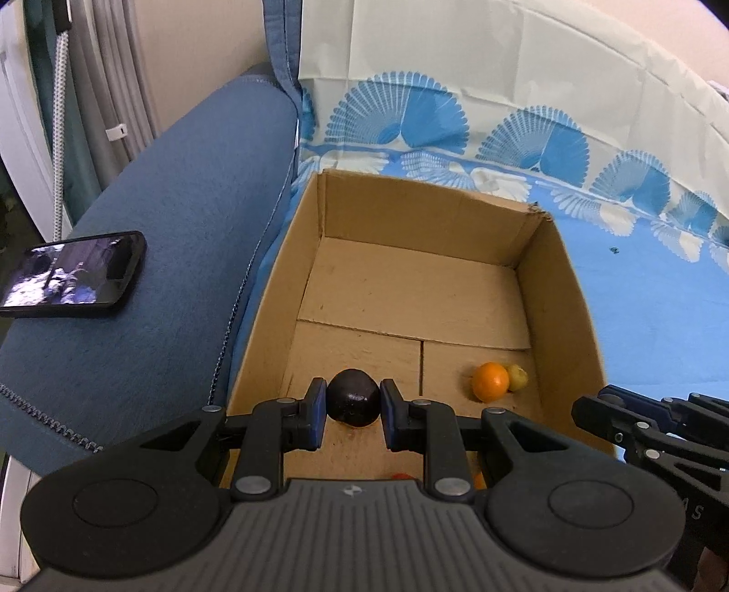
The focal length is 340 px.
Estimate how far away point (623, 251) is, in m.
0.503
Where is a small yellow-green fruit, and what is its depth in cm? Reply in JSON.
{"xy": [518, 377], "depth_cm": 30.5}
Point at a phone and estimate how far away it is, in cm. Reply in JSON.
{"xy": [73, 276], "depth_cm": 19.5}
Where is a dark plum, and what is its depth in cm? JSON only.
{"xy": [354, 403], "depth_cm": 13.4}
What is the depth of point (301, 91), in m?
0.526
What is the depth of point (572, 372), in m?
0.266
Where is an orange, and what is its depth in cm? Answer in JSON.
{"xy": [490, 381], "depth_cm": 29.4}
